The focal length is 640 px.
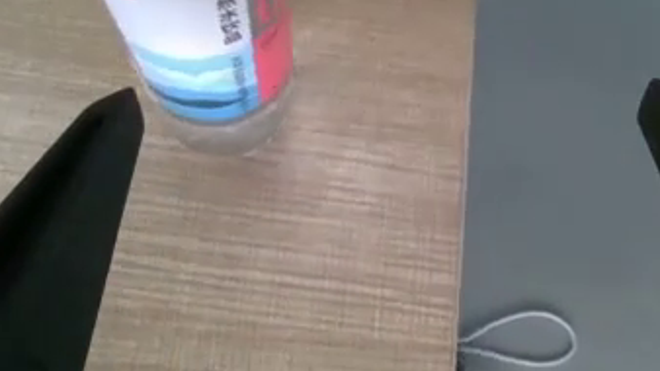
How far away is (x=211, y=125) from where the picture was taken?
0.792 ft

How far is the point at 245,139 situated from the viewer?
26.4 centimetres

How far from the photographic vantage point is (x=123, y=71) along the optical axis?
28.8cm

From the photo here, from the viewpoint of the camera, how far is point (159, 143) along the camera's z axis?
27.9 cm

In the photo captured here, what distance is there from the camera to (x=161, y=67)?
195 millimetres
